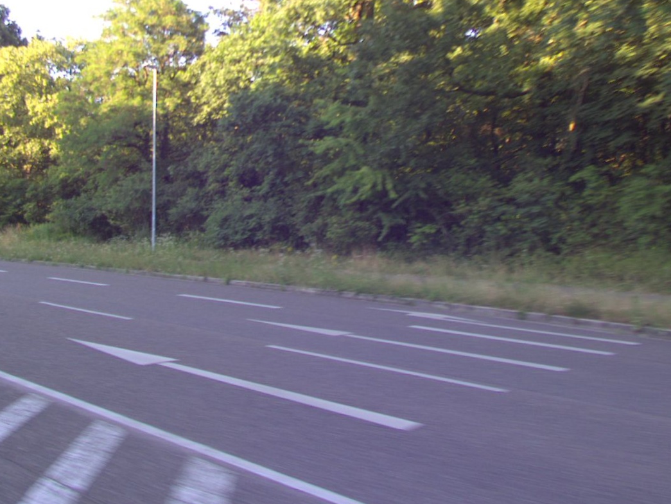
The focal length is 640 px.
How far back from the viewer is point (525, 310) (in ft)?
42.7

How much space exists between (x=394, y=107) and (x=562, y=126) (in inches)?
269

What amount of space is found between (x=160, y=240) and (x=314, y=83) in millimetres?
11539

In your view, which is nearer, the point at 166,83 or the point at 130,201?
the point at 130,201

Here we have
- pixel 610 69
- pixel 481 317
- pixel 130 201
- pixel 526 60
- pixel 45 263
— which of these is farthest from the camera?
pixel 130 201

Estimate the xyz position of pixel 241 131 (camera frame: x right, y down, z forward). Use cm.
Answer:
(-355, -441, 2377)

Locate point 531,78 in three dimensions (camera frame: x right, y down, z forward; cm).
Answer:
(709, -618, 2432)

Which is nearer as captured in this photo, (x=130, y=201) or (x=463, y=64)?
(x=463, y=64)

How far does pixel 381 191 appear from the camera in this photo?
19.6m

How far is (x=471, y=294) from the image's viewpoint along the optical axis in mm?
14004

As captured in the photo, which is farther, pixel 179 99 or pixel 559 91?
pixel 179 99

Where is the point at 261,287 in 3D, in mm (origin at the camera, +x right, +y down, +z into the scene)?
(-2064, 927, 17563)

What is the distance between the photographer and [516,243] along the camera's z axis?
772 inches

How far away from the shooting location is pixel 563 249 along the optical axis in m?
19.2

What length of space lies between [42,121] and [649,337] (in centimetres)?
4650

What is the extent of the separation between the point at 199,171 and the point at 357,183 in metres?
12.1

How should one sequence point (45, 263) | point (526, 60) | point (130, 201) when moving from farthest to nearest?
point (130, 201) → point (45, 263) → point (526, 60)

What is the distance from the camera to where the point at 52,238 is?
115 feet

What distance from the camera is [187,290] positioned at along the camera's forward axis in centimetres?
1629

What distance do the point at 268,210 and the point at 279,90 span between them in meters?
4.90

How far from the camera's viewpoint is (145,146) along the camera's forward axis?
3419cm

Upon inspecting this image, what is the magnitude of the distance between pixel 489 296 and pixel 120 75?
80.9 ft

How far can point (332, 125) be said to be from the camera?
2035 centimetres
